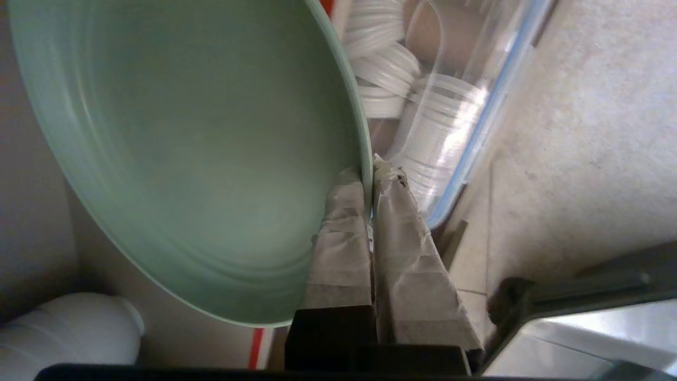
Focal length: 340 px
Input: camera to the dish at (201, 148) distance pls
Output: 0.189 metres.
Input: Tell me which of point (433, 113) and point (613, 255) is more distant from the lens.
Output: Point (613, 255).
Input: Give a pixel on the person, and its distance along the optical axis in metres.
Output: No person in view.
Input: camera to point (26, 217) distance pls
Output: 0.335 metres.
